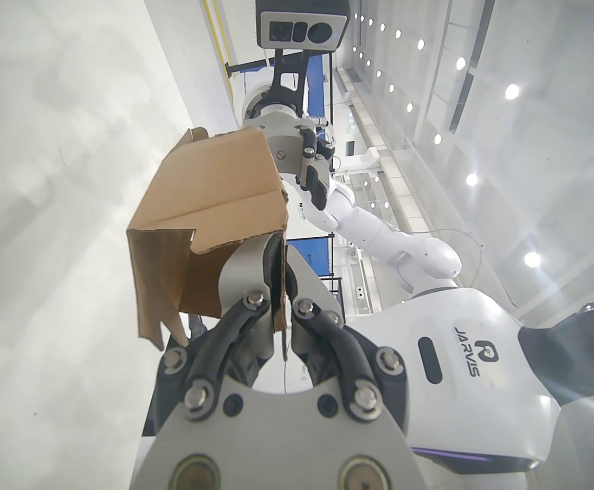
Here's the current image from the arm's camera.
The spot at pixel [202, 36] further away than the spot at pixel [46, 293]? Reply YES or NO.
YES
From where this photo was taken, how far away is the spot at pixel [97, 387], in cm?
25.4 centimeters
Let me know the depth of the spot at pixel [510, 132]. (Unit: cm)
300.6 centimeters
Camera distance of the spot at pixel [144, 396], in cm?
32.7 centimeters
Is it the case that the spot at pixel [352, 101] is closer to the camera than the spot at pixel [277, 62]? Reply YES or NO.
NO
What is the direct line distance between the spot at pixel [352, 101] and the spot at pixel [202, 36], in cm?
520.9 centimeters
